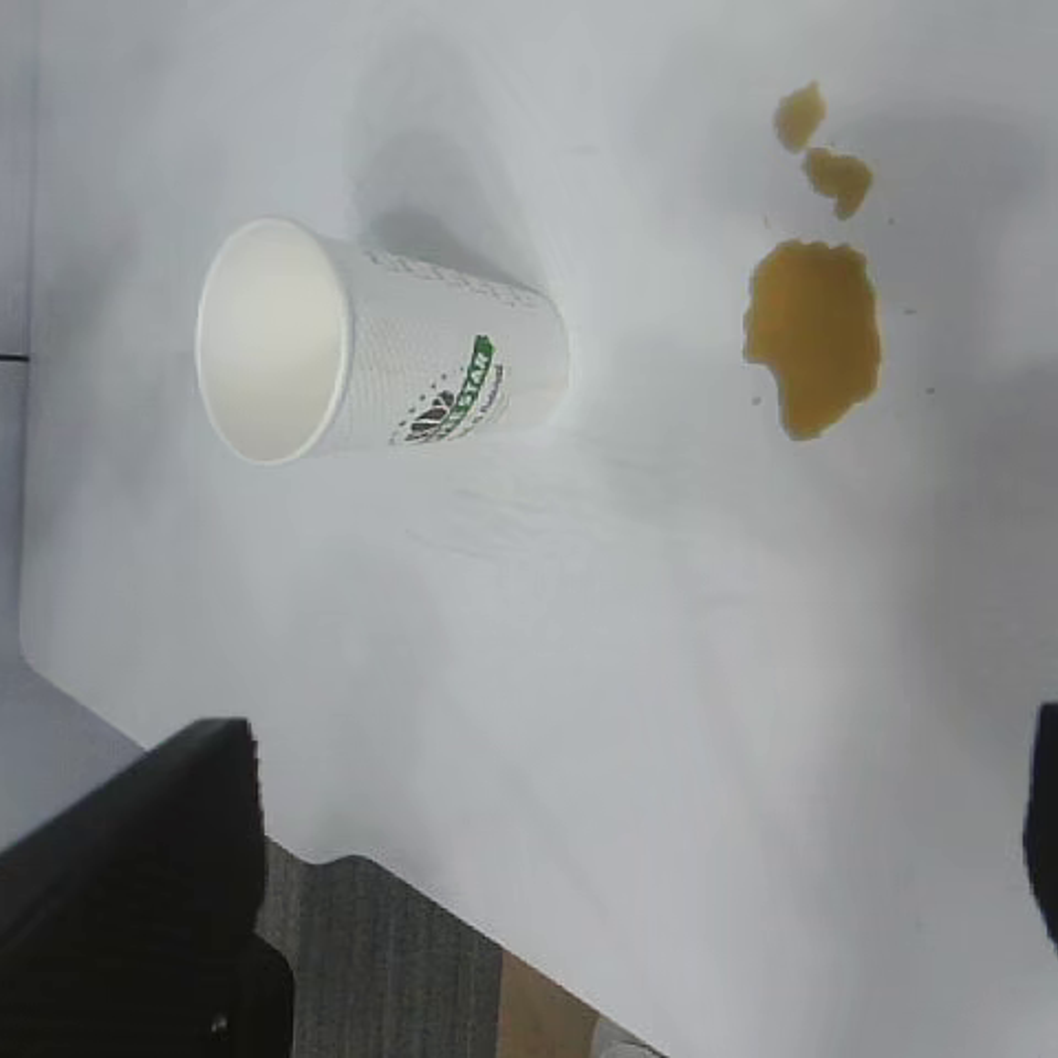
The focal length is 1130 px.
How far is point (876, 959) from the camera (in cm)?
35.0
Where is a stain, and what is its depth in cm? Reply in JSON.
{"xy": [812, 331], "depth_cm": 36.4}
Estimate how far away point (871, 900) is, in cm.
35.1
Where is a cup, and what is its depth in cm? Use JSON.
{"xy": [375, 342], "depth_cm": 33.5}
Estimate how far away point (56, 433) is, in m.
0.710
